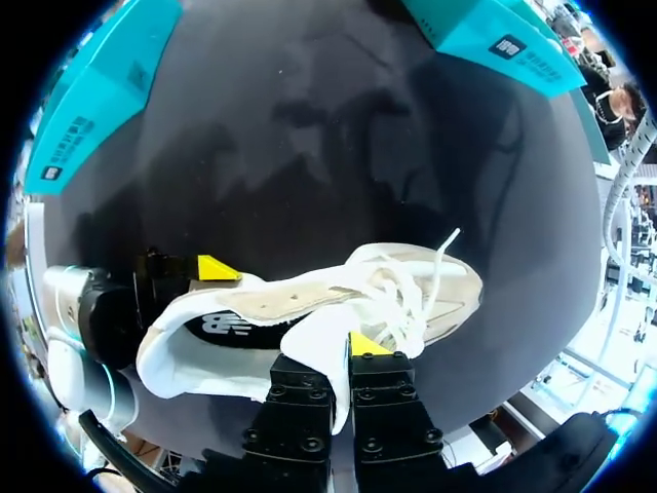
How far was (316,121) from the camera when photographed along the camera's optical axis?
0.183 metres

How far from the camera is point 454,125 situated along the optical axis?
200mm

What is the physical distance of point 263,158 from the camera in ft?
0.597

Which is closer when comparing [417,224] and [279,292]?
[279,292]

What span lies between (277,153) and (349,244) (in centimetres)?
11.2

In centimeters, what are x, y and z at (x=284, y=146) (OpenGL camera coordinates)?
(-5.5, 10.1, -18.3)

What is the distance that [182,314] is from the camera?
0.327 ft

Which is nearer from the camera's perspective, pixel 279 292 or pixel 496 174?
pixel 279 292

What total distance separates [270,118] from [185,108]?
120 millimetres

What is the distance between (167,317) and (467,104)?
1.231 feet

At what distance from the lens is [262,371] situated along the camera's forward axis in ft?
0.500

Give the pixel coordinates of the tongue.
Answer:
(313, 329)

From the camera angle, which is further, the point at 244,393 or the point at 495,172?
the point at 495,172

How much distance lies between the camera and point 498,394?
0.269 m

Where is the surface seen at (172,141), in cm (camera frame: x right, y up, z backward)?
(-19.3, 12.6, -16.3)

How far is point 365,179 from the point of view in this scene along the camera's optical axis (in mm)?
196

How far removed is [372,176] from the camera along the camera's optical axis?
0.197 metres

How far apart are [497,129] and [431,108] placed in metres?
0.113
